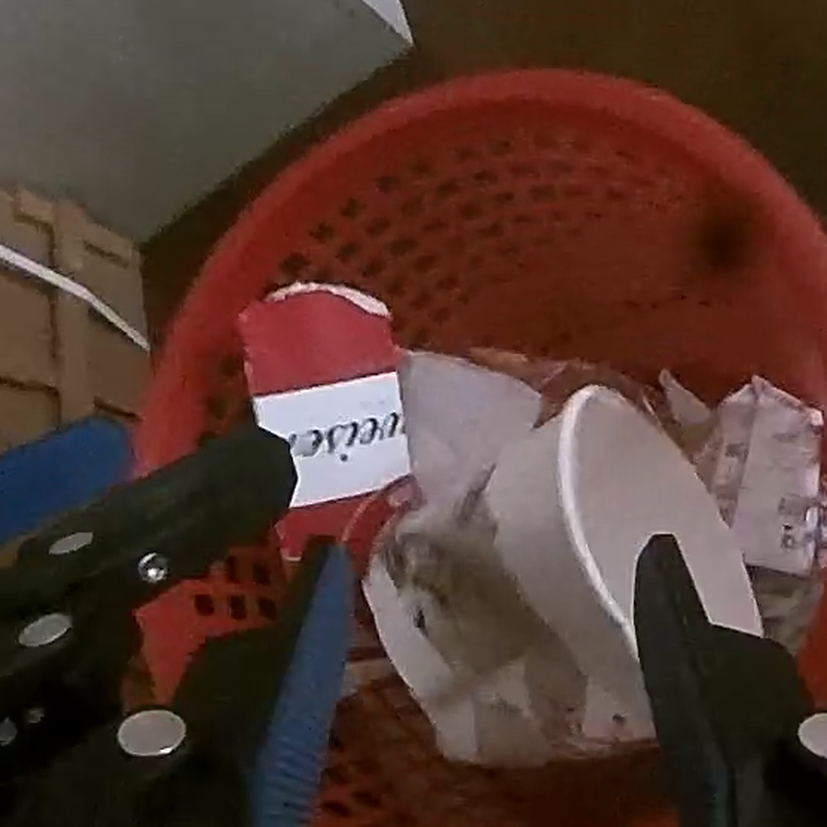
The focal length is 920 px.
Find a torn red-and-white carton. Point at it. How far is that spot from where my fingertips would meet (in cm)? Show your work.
Where the fingertips would meet: at (503, 584), depth ≈ 12.9 cm
Torn red-and-white carton: at (322, 356), depth ≈ 25.2 cm
Forward = object depth − fingertip depth = 25.2 − 12.9 = 12.3 cm
Right of the fingertips ≈ -4.9 cm
Down from the fingertips ≈ -3.0 cm
Distance = √(forward² + right² + down²) = √(12.3² + (-4.9)² + (-3.0)²) = 13.6 cm
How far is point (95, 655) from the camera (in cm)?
9.6
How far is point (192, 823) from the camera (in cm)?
6.8
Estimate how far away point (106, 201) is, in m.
1.12
